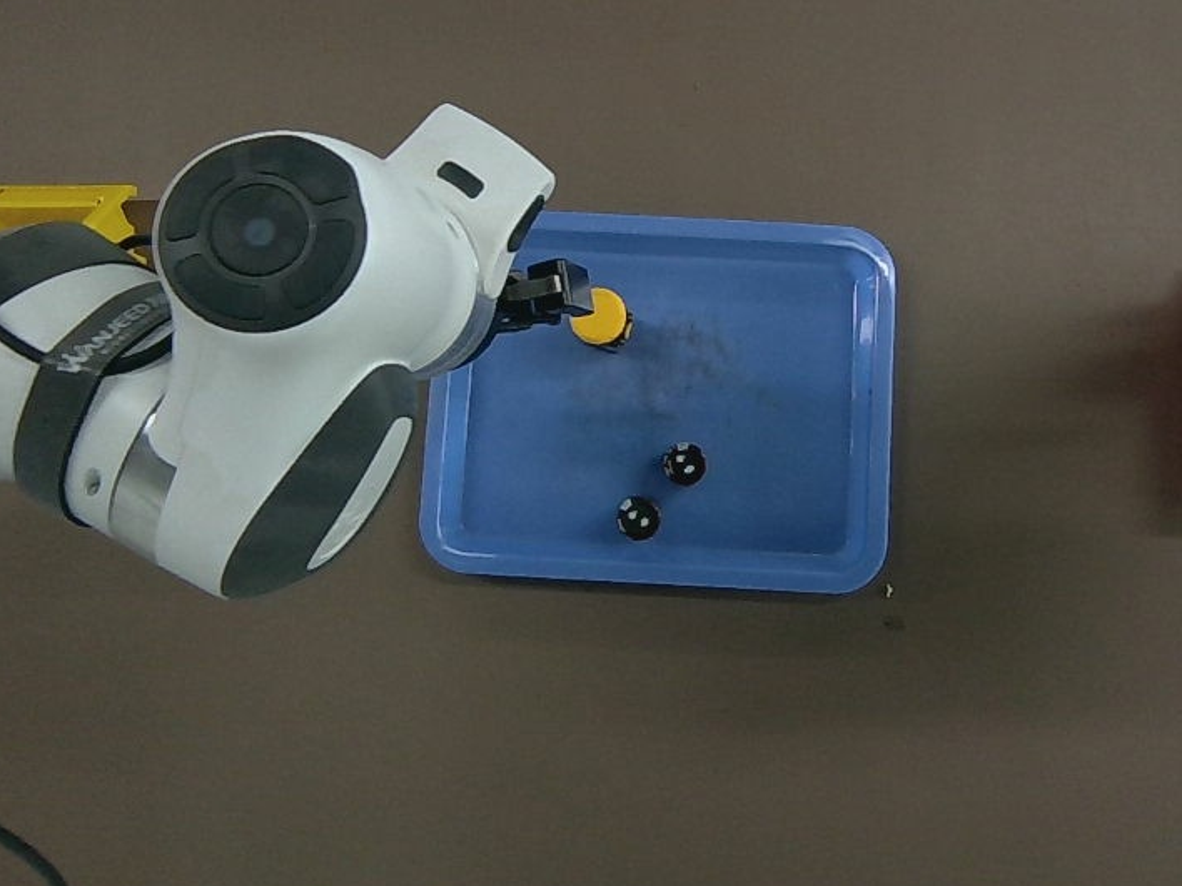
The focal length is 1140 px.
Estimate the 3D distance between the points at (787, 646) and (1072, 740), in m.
0.213
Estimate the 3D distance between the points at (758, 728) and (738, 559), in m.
0.120
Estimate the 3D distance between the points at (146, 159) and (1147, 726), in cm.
85.3
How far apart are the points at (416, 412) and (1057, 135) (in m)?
0.616
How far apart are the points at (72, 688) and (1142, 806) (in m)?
0.769
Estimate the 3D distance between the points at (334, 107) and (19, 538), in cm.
39.4
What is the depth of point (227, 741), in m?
0.817
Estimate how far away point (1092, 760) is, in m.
0.820
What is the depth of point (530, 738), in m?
0.818
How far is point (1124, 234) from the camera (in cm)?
87.0
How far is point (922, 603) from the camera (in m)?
0.838
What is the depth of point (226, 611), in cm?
83.5
